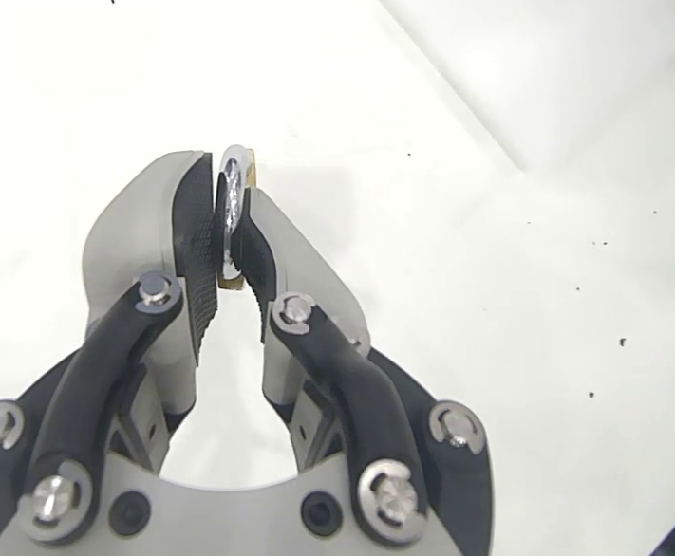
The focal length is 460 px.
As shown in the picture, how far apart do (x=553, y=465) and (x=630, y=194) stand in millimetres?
122

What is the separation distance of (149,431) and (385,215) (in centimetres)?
13.5

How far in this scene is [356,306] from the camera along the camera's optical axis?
0.098m

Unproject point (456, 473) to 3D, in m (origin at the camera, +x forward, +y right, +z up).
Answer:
(0.080, 0.018, -0.030)

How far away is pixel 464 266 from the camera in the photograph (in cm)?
20.6

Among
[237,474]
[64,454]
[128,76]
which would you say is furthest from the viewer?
[237,474]

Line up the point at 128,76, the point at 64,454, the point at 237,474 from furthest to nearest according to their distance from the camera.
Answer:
the point at 237,474
the point at 128,76
the point at 64,454

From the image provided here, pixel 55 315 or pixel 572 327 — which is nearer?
pixel 55 315

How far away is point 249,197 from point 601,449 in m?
0.206

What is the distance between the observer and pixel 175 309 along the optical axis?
78mm

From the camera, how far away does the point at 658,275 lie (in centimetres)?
22.4

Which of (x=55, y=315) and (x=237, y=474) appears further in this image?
(x=237, y=474)

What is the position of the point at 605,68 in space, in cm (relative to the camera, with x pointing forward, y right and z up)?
(20.1, 11.3, 8.8)

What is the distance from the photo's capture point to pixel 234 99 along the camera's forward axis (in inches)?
6.86

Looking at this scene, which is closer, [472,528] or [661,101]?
[472,528]

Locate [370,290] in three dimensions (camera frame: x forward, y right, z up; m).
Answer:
(0.200, 0.013, -0.005)

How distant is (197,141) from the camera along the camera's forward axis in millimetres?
175

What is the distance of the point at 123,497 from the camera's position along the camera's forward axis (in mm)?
63

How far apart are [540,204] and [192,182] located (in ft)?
0.535

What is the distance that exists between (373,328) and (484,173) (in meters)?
0.080

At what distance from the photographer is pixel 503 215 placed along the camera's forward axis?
0.205m

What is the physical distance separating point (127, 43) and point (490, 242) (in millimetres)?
173

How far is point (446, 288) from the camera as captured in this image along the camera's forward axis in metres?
0.206
